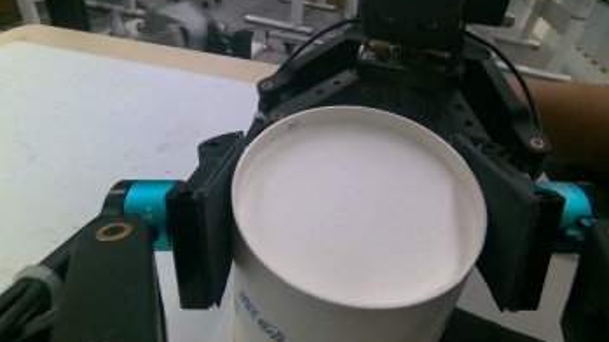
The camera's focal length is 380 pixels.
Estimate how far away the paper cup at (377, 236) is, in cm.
7.8
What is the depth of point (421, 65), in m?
0.170
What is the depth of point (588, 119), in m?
0.275
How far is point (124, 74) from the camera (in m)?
0.453
